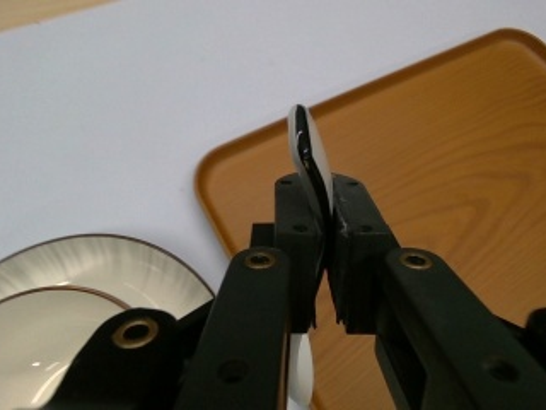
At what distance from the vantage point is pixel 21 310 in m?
0.182

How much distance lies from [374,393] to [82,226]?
0.222 metres

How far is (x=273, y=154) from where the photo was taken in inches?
11.59

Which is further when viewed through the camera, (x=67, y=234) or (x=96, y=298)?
(x=67, y=234)

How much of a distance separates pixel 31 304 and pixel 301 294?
157 millimetres

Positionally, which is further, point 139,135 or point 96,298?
point 139,135

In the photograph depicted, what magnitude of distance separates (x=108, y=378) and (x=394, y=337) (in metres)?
0.053

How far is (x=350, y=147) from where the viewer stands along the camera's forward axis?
0.303 meters

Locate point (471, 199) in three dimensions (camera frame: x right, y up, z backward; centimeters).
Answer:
(16.0, 0.5, -28.9)

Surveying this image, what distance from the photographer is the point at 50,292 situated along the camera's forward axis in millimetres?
181

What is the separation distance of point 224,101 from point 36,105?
145 mm

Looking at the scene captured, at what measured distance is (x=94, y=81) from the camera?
31.2 centimetres

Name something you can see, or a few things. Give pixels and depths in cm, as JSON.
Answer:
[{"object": "plate", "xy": [58, 289], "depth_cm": 18.1}, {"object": "spoon", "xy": [307, 147], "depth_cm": 8.7}, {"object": "tray", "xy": [483, 171], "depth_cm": 30.1}]

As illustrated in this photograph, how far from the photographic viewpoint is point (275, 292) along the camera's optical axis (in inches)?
2.65

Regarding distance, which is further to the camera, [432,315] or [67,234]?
[67,234]

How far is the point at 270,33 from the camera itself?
0.351 meters

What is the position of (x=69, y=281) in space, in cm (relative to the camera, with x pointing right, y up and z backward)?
(-12.4, -4.6, -23.1)

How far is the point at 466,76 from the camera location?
346 mm
